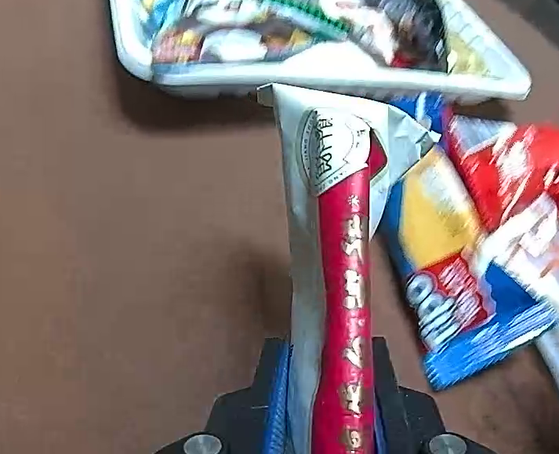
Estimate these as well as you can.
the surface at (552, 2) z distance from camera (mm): 2185
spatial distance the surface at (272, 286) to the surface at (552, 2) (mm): 2799
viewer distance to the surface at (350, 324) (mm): 101
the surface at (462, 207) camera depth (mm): 207
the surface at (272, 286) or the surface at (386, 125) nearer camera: surface at (386, 125)
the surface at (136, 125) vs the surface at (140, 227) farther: surface at (136, 125)
